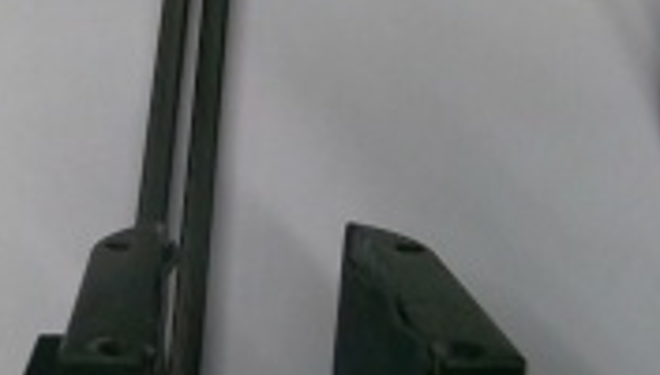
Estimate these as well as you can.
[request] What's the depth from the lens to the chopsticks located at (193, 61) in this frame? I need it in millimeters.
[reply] 155mm
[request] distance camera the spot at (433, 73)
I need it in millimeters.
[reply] 158mm
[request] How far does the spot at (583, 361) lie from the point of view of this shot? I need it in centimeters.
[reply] 14.7cm
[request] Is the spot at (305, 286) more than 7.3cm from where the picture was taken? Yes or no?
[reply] Yes
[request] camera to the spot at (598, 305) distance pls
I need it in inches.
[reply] 5.9in
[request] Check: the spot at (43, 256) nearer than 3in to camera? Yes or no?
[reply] No
